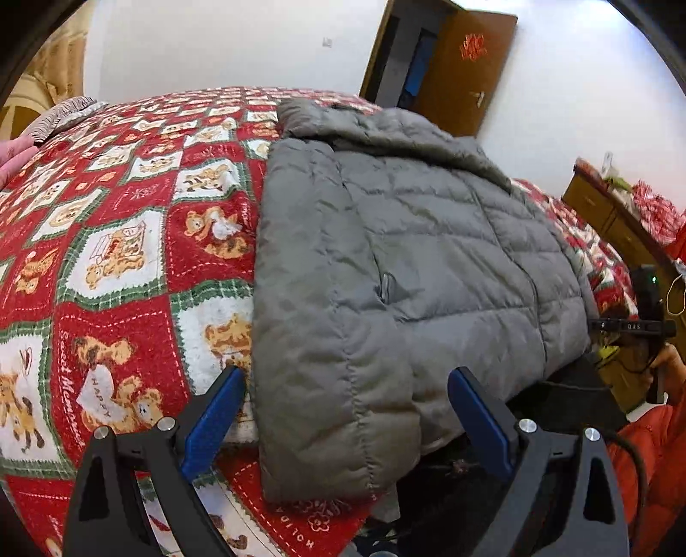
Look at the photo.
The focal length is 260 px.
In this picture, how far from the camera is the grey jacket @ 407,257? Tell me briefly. Looks like 6.5 in.
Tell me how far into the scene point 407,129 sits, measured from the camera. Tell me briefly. That's 11.8 in.
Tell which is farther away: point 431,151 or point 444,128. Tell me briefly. Point 444,128 sits farther back.
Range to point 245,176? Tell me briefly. I'd estimate 8.4 in.
